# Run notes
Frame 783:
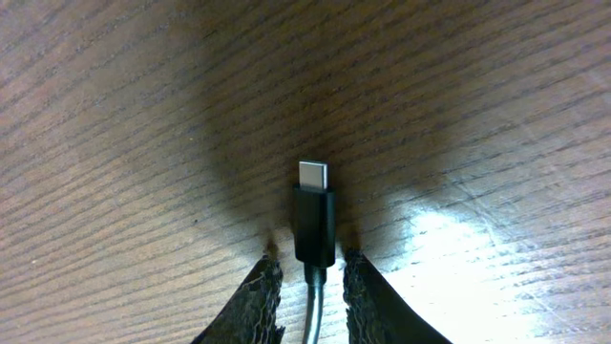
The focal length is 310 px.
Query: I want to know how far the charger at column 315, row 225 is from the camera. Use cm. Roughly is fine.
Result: 8 cm
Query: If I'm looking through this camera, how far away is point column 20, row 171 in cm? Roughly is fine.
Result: 10 cm
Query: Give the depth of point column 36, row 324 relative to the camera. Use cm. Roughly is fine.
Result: 13 cm
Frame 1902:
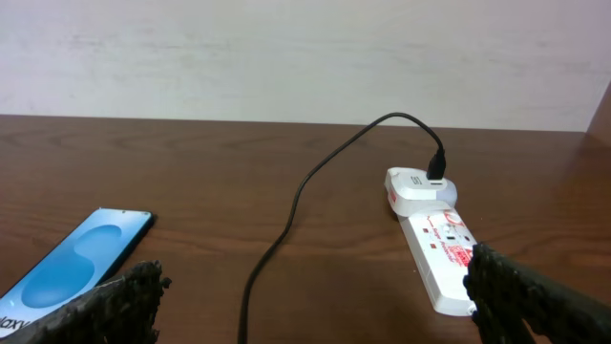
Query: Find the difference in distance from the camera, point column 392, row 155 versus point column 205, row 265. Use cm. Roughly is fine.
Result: 21 cm
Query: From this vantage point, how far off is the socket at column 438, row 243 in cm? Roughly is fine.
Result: 31 cm
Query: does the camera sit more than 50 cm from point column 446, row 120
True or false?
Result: true
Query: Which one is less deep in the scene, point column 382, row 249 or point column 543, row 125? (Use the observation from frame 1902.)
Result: point column 382, row 249
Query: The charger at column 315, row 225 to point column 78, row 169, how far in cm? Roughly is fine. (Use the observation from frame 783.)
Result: 8 cm
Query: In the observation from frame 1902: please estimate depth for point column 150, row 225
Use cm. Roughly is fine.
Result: 35 cm
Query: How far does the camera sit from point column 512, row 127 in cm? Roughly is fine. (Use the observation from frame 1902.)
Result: 62 cm
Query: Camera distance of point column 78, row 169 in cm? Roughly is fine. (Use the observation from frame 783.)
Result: 10 cm
